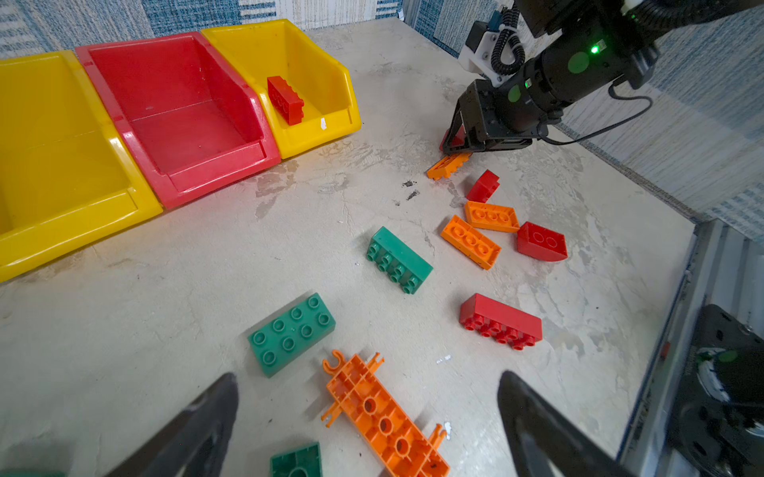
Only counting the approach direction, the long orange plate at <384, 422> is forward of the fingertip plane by 0.055 metres.
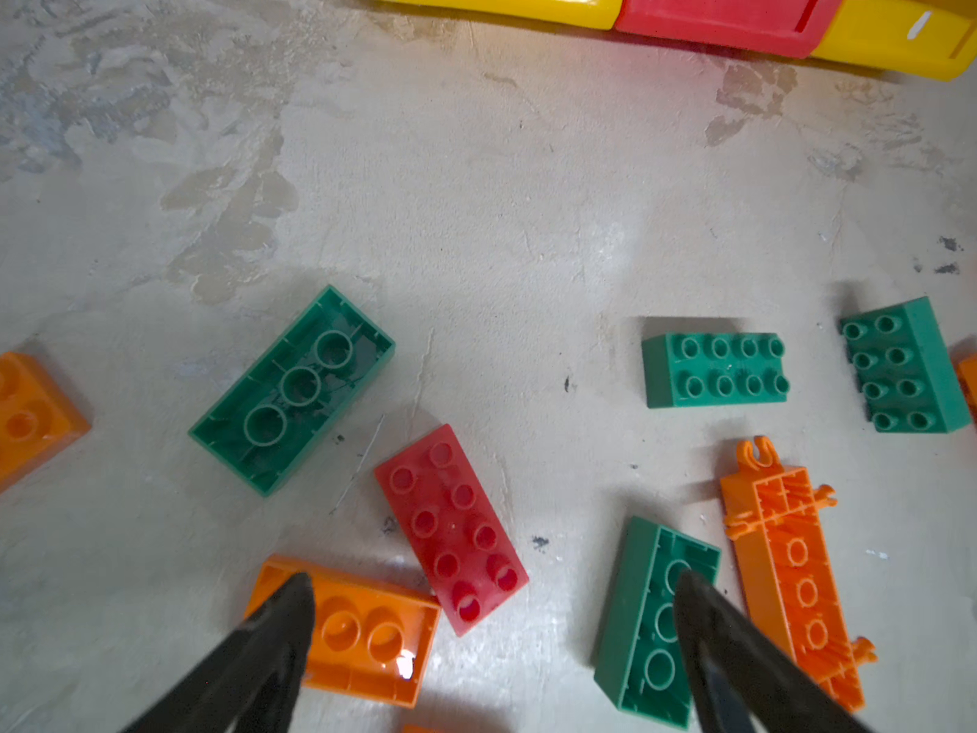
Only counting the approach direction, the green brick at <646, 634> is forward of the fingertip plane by 0.038 metres.
